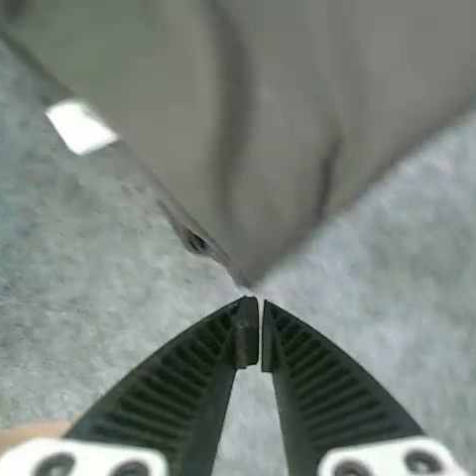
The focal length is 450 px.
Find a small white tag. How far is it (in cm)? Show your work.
Pixel: (79, 128)
Endpoints: (65, 142), (94, 113)
Apparent size = sqrt((94 - 65)^2 + (142 - 113)^2) = 41 px
Actual size: about 1.7 cm
Depth = focal length * actual size / apparent size = 450 * 1.7 / 41 = 18.7 cm
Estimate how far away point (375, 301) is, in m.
0.208
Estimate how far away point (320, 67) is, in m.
0.178
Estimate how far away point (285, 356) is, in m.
0.109
